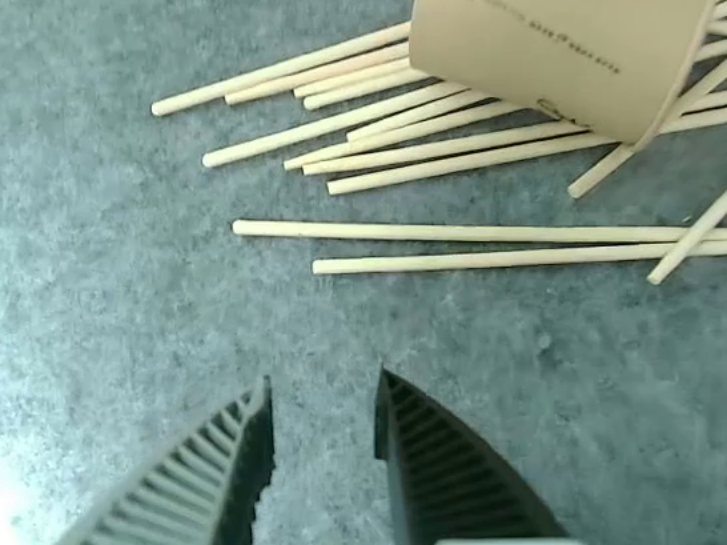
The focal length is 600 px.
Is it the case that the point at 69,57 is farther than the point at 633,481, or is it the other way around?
the point at 69,57

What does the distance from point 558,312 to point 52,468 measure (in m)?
0.21

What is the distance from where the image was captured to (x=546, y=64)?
0.648ft

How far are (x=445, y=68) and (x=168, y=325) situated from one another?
0.479ft

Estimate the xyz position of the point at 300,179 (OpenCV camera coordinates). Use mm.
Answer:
(-26, -39, 249)

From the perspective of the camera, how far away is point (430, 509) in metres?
0.09

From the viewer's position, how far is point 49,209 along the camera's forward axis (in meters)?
0.25

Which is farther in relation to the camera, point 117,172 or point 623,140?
point 117,172

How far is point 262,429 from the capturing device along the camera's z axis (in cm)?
11.5

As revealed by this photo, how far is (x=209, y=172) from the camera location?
0.25m

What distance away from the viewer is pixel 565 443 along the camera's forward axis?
0.746 ft

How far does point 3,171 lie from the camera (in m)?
0.26

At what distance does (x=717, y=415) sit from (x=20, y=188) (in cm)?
29.3

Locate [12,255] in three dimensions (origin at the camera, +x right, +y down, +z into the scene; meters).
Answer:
(-0.149, -0.007, 0.250)

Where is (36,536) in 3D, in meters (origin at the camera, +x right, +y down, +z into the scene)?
(-0.129, 0.104, 0.230)

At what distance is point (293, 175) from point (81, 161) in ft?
0.30

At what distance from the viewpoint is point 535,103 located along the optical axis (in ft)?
0.70

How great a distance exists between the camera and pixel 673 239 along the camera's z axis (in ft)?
0.77

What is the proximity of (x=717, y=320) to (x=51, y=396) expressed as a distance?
0.26 m

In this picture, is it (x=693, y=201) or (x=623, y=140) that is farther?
(x=693, y=201)

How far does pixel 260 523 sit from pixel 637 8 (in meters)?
0.21
